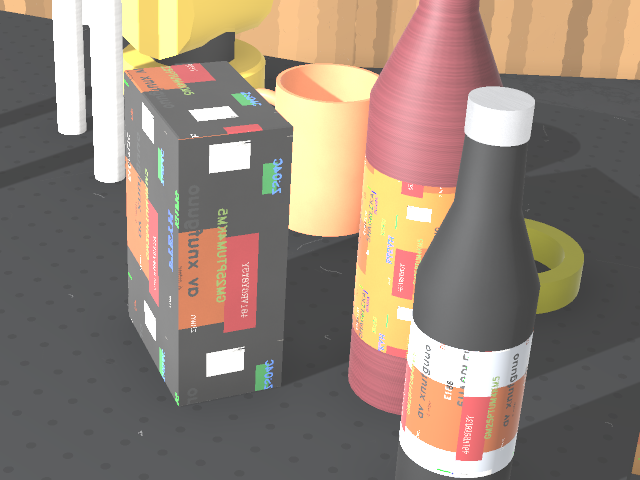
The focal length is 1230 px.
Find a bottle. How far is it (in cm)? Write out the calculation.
Position in the image: (474, 308)
Edges: (416, 279), (538, 293)
Span in pixels = sqrt((538 - 416)^2 + (293 - 279)^2) = 123 px
True span ≈ 5.8 cm
Distance from the camera = focal length * true span / span in pixels = 1230 * 5.8 / 123 = 58.0 cm
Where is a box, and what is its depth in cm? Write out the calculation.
Position in the image: (207, 227)
Edges: (207, 62), (214, 398)
Span in pixels = sqrt((214 - 207)^2 + (398 - 62)^2) = 336 px
True span ≈ 20.2 cm
Distance from the camera = focal length * true span / span in pixels = 1230 * 20.2 / 336 = 73.9 cm
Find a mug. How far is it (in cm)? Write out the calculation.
Position in the image: (325, 144)
Edges: (298, 231), (319, 64)
Span in pixels = sqrt((319 - 298)^2 + (231 - 64)^2) = 168 px
True span ≈ 13.1 cm
Distance from the camera = focal length * true span / span in pixels = 1230 * 13.1 / 168 = 95.9 cm
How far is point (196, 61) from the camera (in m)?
1.127
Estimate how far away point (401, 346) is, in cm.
70.7
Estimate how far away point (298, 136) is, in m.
0.895
